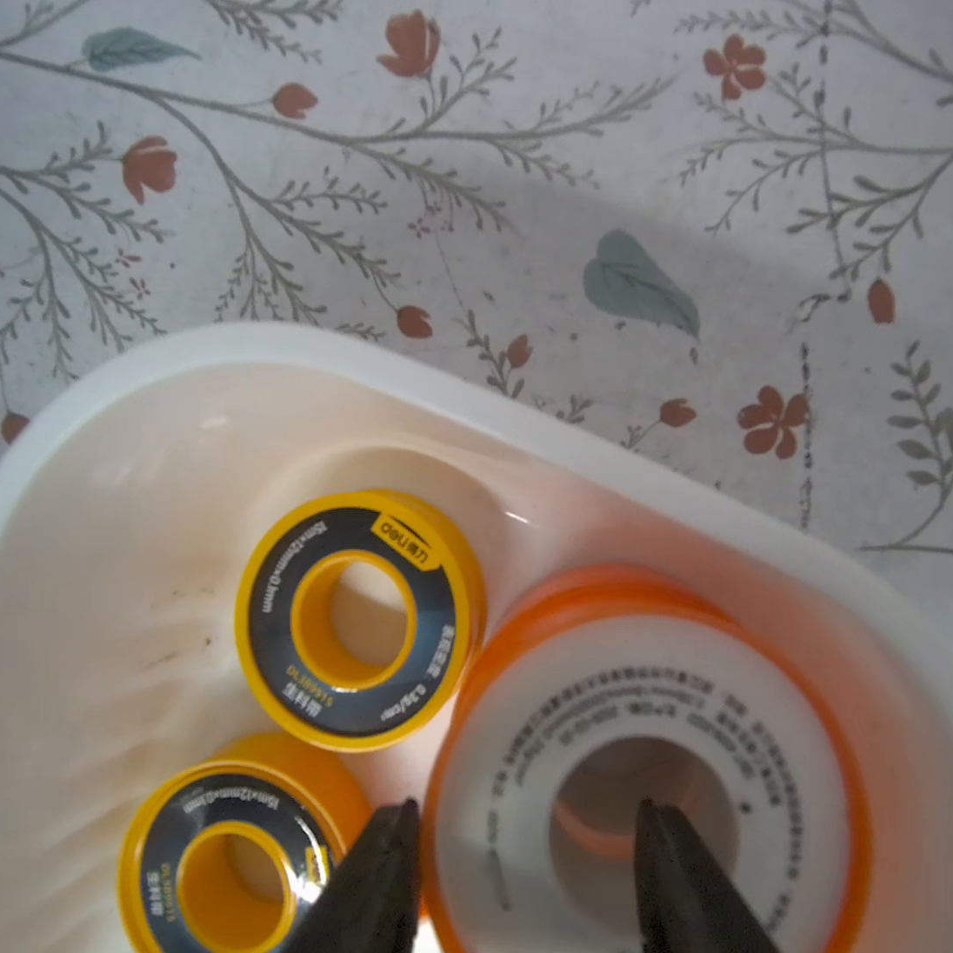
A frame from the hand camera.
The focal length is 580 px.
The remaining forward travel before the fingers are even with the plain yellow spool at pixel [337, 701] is 4 cm.
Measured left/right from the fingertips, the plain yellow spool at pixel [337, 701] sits 4 cm left.
